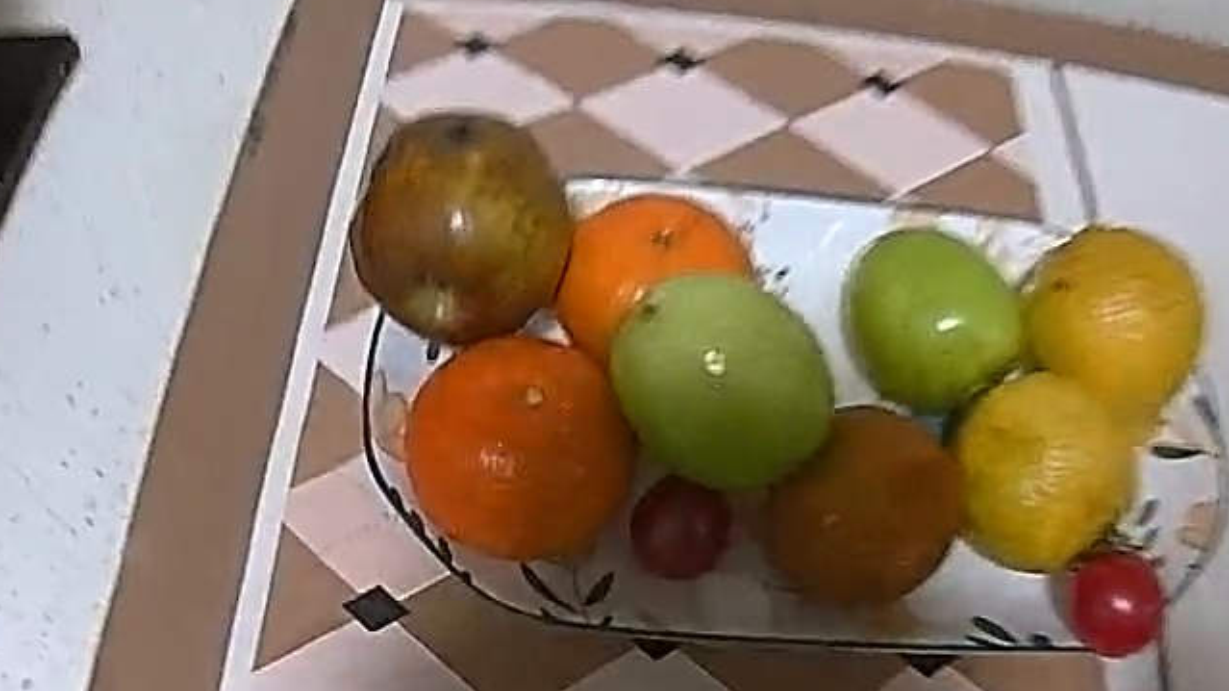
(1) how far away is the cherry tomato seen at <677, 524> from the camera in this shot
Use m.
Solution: The camera is 0.319 m from the cherry tomato seen at <677, 524>.
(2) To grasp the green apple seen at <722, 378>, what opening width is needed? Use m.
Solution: About 0.059 m, judging by the image.
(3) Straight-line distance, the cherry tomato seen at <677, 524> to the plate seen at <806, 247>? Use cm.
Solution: Close to 12.1 cm.
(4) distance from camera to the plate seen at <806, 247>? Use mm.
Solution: It's 384 mm away.
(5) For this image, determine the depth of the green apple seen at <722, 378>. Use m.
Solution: Roughly 0.291 m.
